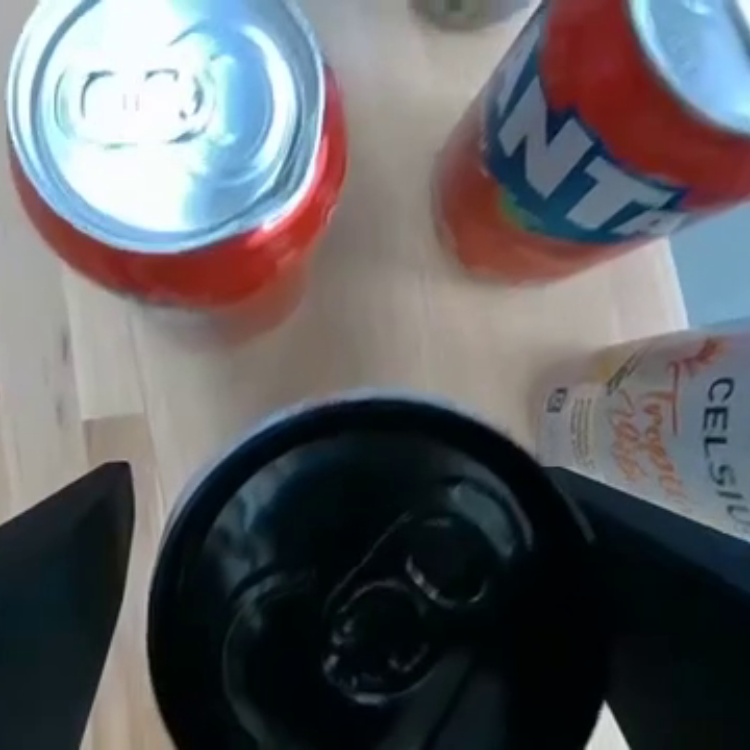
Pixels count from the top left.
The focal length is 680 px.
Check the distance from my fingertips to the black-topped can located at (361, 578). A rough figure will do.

3 centimetres

